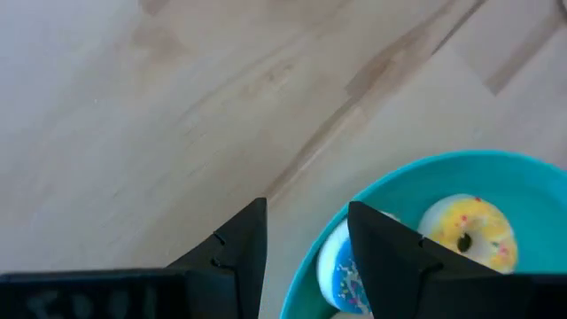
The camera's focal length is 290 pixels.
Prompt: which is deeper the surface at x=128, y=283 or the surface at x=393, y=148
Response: surface at x=393, y=148

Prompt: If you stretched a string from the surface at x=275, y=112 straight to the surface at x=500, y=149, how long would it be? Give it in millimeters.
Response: 146

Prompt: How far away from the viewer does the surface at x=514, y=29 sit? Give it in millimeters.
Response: 190

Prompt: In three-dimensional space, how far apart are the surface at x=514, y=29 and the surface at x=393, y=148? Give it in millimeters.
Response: 120

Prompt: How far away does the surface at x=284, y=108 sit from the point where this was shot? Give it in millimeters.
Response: 168

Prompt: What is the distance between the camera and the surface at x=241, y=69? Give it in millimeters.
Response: 167

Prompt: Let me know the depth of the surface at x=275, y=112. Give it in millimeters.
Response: 168

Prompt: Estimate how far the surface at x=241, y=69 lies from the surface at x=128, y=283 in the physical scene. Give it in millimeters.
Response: 149

